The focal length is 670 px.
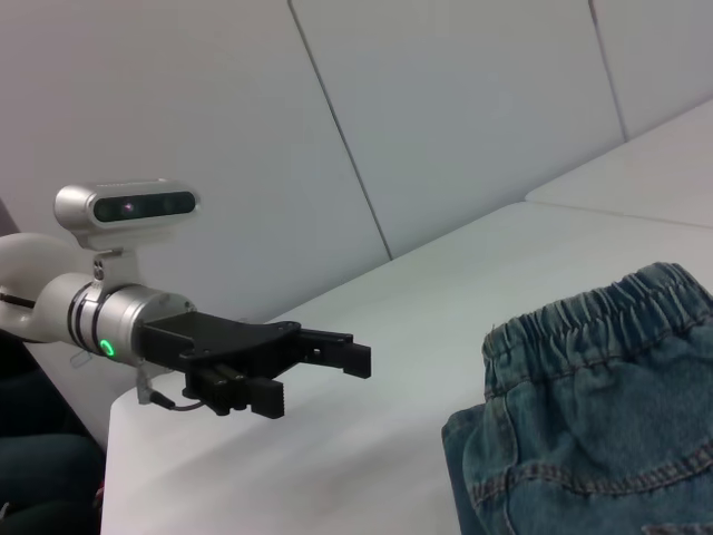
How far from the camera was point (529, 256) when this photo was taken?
0.73 meters

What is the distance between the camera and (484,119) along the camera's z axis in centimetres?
92.3

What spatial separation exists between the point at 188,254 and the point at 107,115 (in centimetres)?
18.6

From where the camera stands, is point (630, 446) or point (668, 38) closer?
point (630, 446)

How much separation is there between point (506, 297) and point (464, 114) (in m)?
0.35

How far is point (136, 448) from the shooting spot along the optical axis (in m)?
0.67

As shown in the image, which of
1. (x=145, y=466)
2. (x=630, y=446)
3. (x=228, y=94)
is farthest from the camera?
(x=228, y=94)

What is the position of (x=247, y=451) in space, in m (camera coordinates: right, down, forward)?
(-0.098, 0.154, 0.571)

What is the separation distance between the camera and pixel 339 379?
628 mm

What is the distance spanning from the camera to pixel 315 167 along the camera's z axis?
34.00 inches

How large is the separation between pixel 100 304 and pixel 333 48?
19.53 inches

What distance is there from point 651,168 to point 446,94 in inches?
10.79

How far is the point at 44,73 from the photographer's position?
74.6 centimetres

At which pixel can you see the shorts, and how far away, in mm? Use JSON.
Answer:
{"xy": [591, 447], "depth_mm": 382}

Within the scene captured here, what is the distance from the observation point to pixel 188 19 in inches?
30.74

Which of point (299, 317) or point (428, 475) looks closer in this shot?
point (428, 475)

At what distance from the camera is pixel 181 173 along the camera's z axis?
2.672ft

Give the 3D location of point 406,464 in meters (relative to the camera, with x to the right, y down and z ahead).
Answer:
(0.029, 0.133, 0.462)
